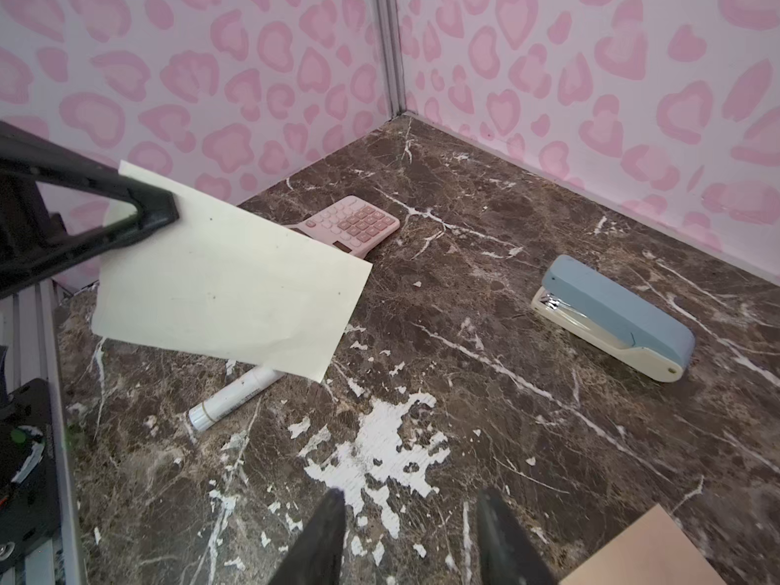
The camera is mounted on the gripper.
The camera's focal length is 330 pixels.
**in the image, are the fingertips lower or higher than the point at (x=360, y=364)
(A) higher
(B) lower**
(B) lower

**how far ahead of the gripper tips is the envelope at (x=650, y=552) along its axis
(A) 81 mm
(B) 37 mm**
(A) 81 mm

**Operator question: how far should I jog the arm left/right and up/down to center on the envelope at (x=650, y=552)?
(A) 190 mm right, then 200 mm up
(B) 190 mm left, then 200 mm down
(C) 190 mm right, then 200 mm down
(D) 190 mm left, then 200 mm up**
(C) 190 mm right, then 200 mm down

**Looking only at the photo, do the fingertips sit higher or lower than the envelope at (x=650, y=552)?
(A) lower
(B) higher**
(B) higher

